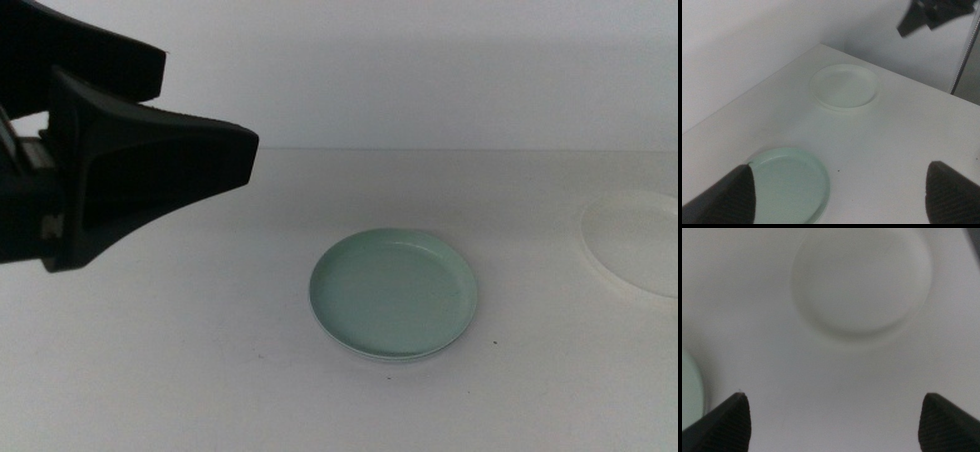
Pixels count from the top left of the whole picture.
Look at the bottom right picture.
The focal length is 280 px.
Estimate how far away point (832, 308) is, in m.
0.39
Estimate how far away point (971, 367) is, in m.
0.34
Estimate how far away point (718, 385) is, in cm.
41.2
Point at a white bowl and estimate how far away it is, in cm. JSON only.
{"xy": [861, 281], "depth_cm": 39.0}
